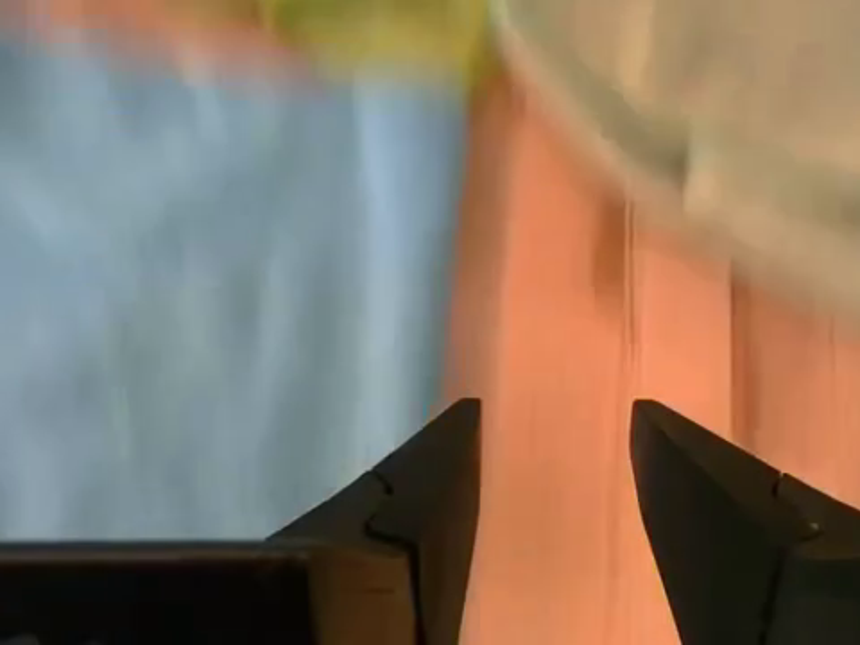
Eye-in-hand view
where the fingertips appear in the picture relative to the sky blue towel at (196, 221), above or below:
Below.
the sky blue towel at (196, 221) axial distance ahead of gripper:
3.7 inches.
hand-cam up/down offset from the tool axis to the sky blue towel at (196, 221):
Up by 0.9 inches.
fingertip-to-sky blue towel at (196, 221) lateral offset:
Left by 4.5 inches.
